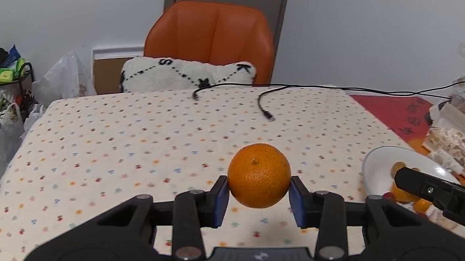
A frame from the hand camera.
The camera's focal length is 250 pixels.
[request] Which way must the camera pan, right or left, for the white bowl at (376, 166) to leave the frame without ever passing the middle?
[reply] left
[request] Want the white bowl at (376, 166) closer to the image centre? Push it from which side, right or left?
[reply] right
